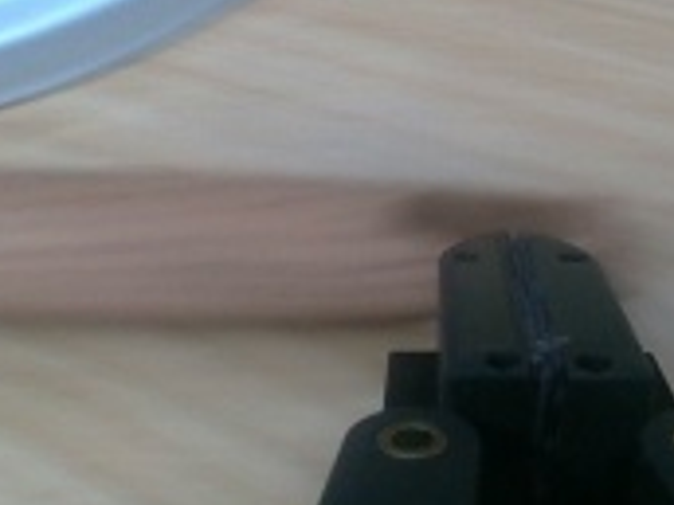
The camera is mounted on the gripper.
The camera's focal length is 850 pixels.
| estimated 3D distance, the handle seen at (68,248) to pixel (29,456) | 3.2 cm |
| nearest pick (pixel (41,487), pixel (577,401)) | Pixel (577,401) |
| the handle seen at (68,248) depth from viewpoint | 13.7 cm |
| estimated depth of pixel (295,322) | 12.3 cm |
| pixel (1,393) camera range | 12.7 cm |
